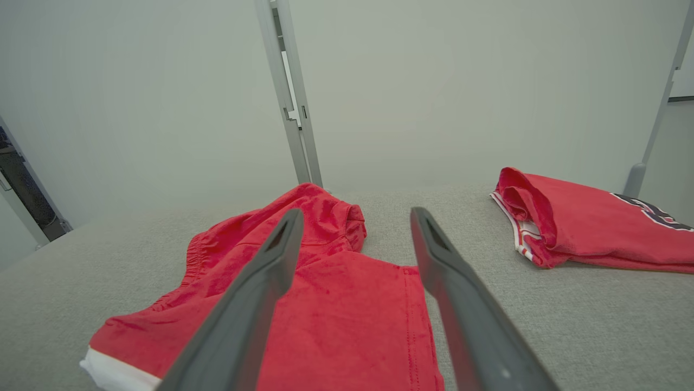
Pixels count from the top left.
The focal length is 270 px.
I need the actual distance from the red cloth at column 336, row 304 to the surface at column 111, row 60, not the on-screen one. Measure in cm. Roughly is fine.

96

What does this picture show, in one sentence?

It shows a gripper above a grey surface with a rumpled red garment in the middle and a folded red item on the right, in front of pale panels.

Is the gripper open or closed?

It is open.

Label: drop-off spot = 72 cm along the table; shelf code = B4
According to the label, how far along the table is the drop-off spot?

The drop-off spot is 72 cm along the table.

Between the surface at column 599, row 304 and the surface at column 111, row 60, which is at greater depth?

surface at column 111, row 60

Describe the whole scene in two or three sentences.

Two gripper fingers reach over a grey, fabric-like surface with a crumpled red garment with a white edge lying in front of them. To the right is a folded red cloth item with white trim and a black-and-white design. Pale panels with grey metal frames stand behind the surface.

